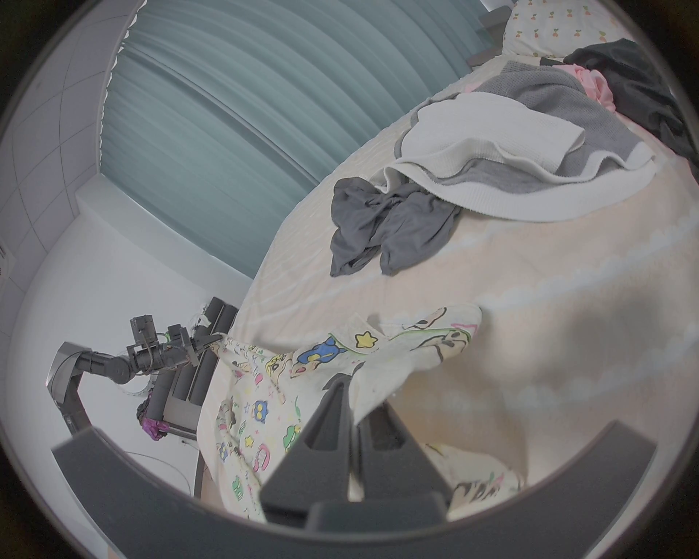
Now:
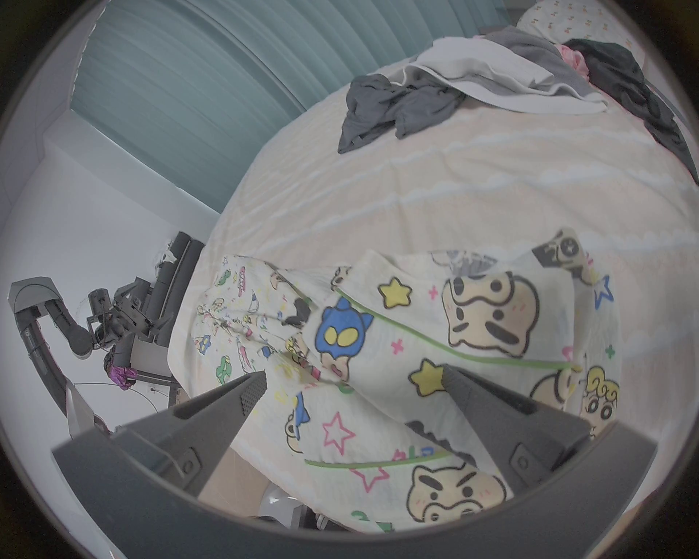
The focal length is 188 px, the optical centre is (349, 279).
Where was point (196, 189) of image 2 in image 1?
[228, 257]
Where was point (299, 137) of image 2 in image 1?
[307, 226]
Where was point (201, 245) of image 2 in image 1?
[234, 310]
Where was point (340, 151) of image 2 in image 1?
[332, 274]
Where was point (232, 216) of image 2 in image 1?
[251, 309]
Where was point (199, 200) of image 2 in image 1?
[231, 267]
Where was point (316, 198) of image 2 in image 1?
[309, 342]
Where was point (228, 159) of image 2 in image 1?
[254, 232]
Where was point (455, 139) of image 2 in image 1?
[451, 296]
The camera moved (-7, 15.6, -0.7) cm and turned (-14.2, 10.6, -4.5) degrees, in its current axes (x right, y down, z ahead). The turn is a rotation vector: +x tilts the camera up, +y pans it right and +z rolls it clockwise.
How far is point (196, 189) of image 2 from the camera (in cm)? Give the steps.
In image 1: (228, 257)
Lens distortion: too large to triangulate
Depth by eye: about 159.9 cm
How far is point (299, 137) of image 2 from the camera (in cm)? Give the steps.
In image 1: (307, 226)
Lens distortion: too large to triangulate
Depth by eye: about 59.9 cm
